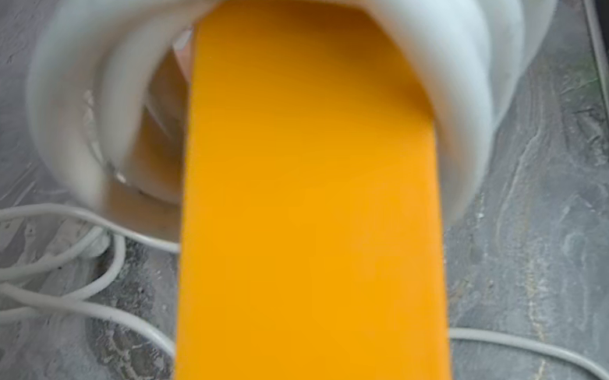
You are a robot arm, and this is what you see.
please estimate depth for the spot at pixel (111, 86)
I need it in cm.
7cm.
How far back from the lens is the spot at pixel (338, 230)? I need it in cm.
6cm.
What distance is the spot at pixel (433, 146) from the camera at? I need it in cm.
6cm.
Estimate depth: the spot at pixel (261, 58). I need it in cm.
6cm.
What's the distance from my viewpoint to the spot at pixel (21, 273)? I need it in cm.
40cm.
